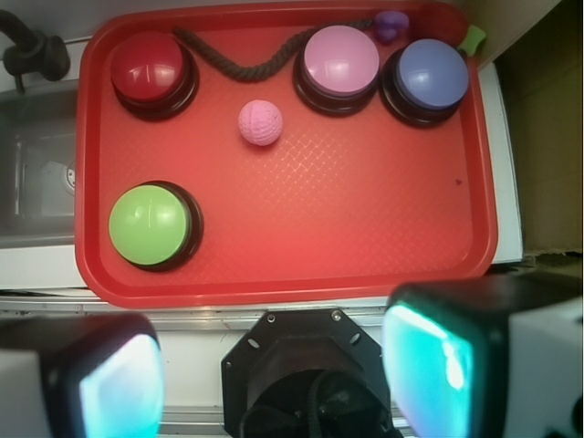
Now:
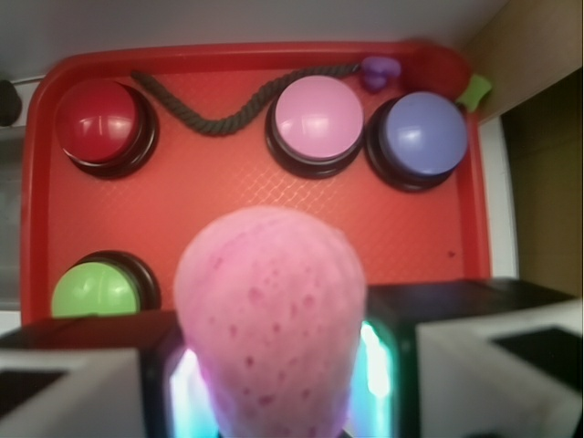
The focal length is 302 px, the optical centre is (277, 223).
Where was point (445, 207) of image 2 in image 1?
[452, 141]
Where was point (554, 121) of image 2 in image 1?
[542, 64]
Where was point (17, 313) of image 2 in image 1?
[70, 246]
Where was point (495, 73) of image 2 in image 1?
[488, 22]
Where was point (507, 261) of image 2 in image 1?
[508, 191]
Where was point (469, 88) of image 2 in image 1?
[467, 37]
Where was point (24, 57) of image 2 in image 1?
[75, 16]
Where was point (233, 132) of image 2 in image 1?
[264, 79]
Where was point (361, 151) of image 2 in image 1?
[377, 92]
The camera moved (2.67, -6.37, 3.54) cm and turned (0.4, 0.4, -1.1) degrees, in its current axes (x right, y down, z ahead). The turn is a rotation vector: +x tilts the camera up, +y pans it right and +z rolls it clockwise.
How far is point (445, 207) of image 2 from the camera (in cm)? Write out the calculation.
Same point in image 1: (452, 141)
Lens distortion: small
Corrected for the turn = (452, 141) rotated by (-0.4, -0.4, 1.1) degrees = (450, 147)
Shift in y = 147 - 207 = -60 px
Pixels from centre = 147 - 223 = -76 px
Depth = (focal length * move down - pixels from centre * move ahead) / shift = (302 * (-6.37) - (-76) * 3.54) / (-60) = (-1923.74 - (-269.04)) / (-60) = -1654.7 / (-60) = 27.6 cm
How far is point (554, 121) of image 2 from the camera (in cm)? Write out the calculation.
Same point in image 1: (542, 64)
Lens distortion: too large to triangulate
Depth by eye ≈ 23.1 cm
